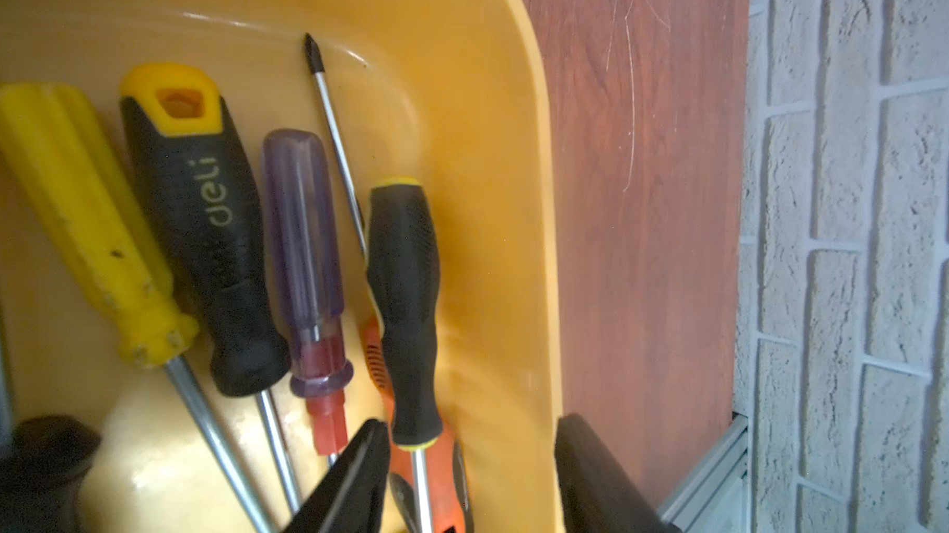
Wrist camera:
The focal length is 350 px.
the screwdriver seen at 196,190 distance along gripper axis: 0.02 meters
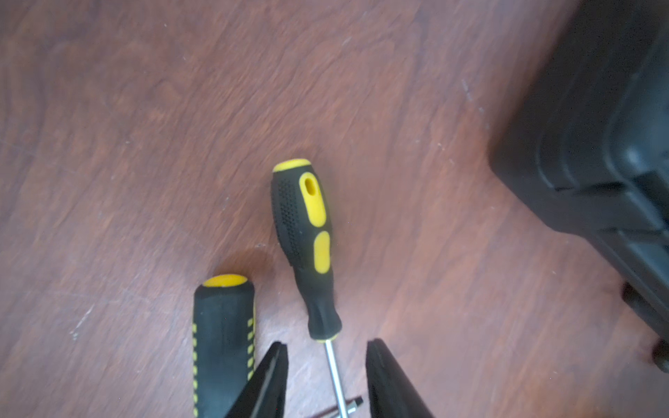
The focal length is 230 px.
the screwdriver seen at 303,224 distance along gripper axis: 0.03 meters
